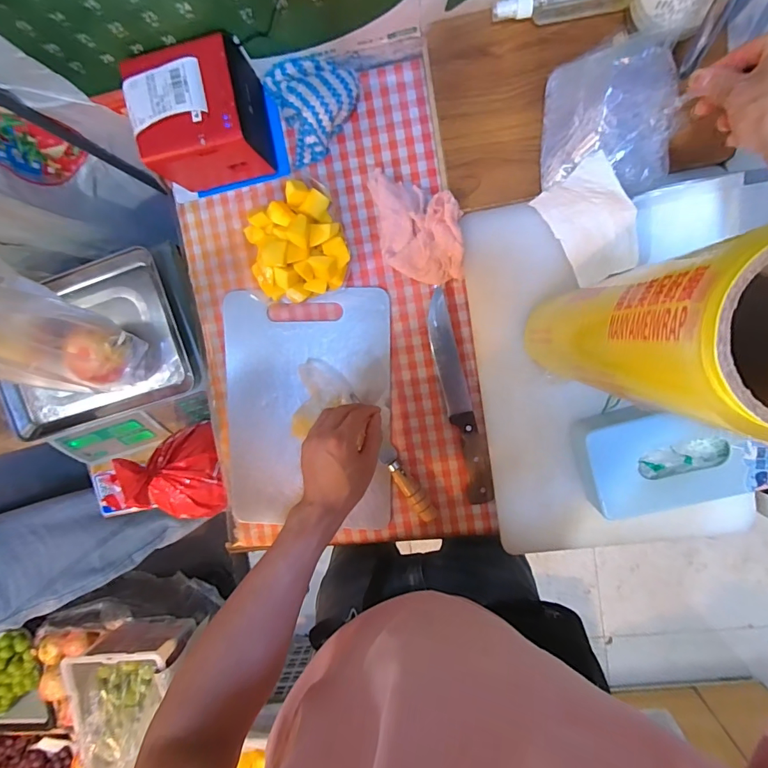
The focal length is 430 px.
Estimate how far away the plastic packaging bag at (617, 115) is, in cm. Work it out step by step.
Endpoints: (632, 33), (632, 196)
Real size: about 16.8 cm
Size in the image = 196 - 33 = 163 px
Distance = focal length * real size / size in the image = 430 * 16.8 / 163 = 44.3 cm
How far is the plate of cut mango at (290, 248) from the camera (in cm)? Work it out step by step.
Endpoints: (285, 180), (328, 291)
Real size: about 15.5 cm
Size in the image = sqrt((328 - 285)^2 + (291 - 180)^2) = 119 px
Distance = focal length * real size / size in the image = 430 * 15.5 / 119 = 56.0 cm
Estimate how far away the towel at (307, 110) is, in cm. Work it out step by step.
Endpoints: (282, 59), (321, 160)
Real size: about 13.5 cm
Size in the image = sqrt((321 - 282)^2 + (160 - 59)^2) = 108 px
Distance = focal length * real size / size in the image = 430 * 13.5 / 108 = 53.8 cm
